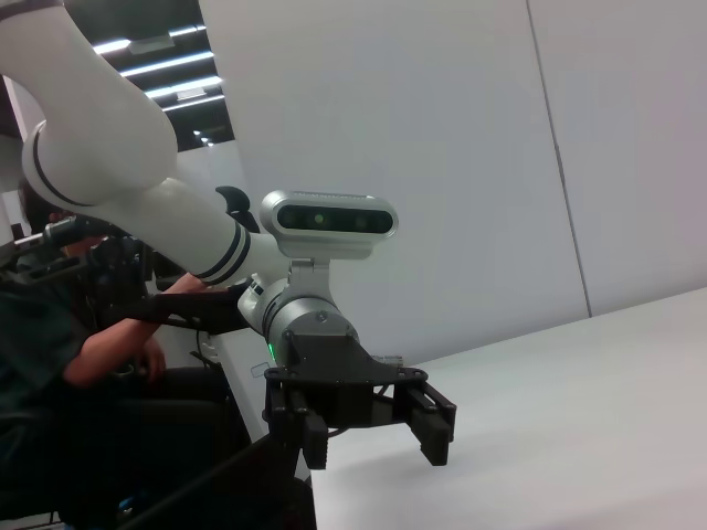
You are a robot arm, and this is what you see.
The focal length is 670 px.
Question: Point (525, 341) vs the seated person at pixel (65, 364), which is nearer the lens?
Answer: point (525, 341)

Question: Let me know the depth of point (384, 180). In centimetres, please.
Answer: 87.6 cm

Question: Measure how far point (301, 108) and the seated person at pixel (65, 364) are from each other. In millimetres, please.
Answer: 1110 mm

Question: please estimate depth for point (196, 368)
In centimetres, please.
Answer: 194.9 cm

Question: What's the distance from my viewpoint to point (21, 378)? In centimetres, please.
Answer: 162.0 cm

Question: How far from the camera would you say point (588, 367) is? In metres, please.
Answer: 0.701 m

